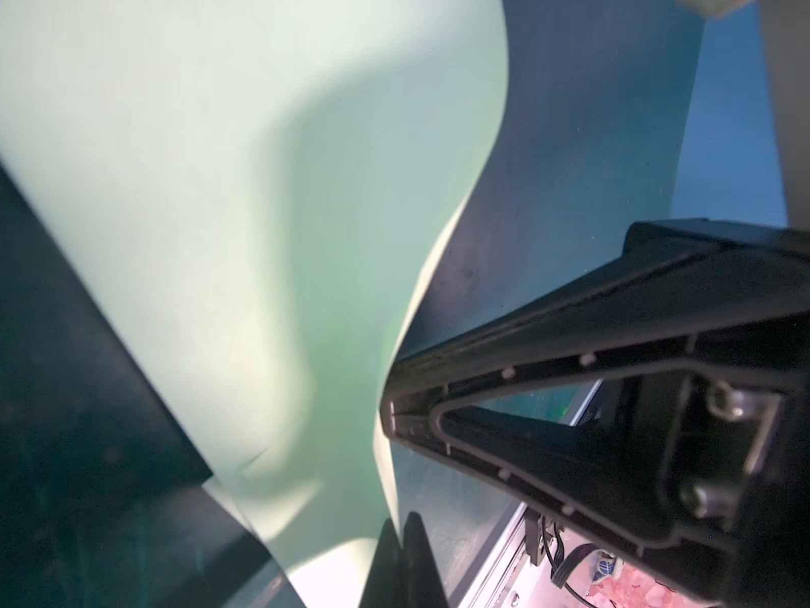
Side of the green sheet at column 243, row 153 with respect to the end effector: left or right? Left.
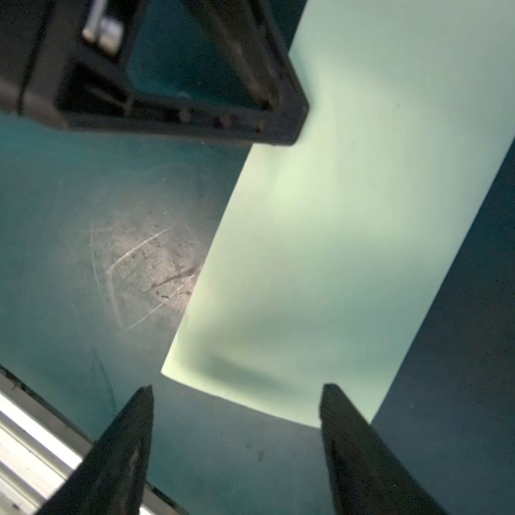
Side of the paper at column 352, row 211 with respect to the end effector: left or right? Right.
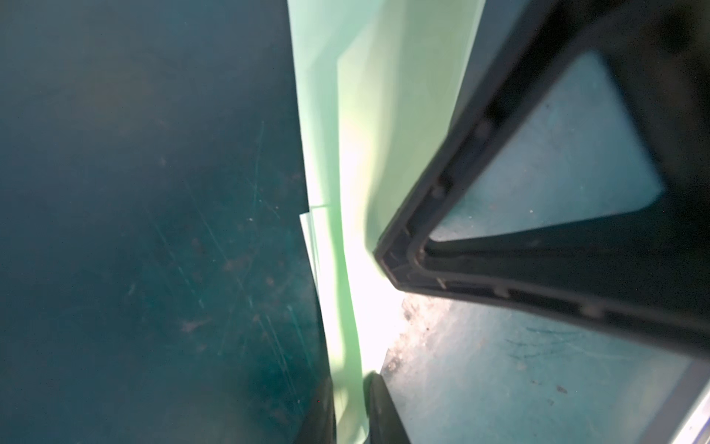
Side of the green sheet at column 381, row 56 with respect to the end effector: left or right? Right.
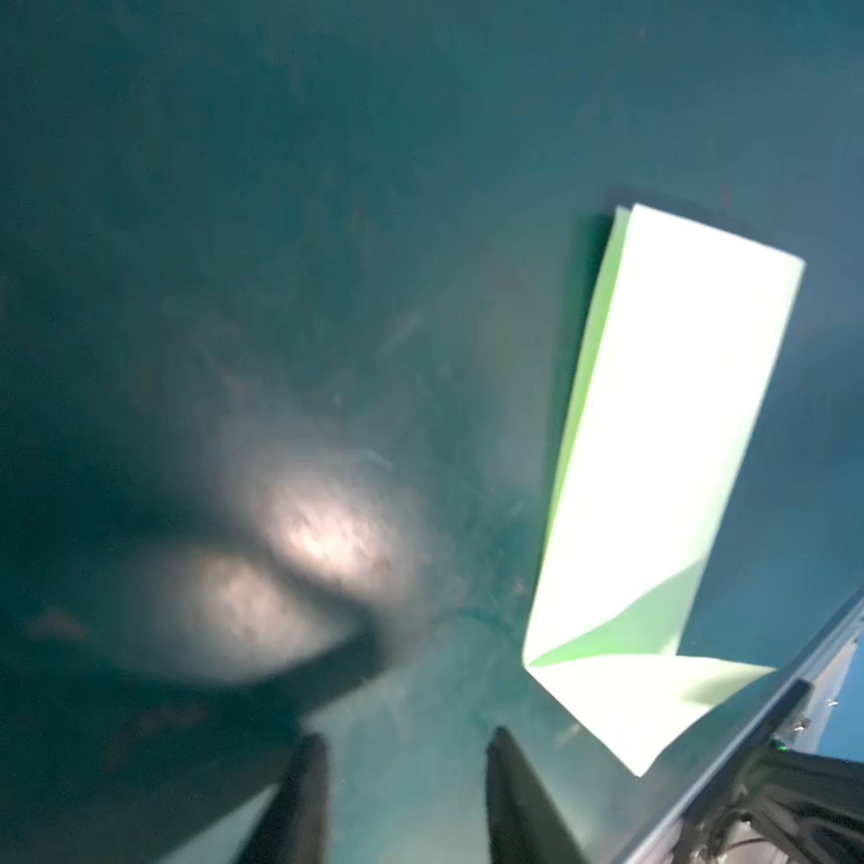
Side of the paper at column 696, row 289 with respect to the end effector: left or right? Right.
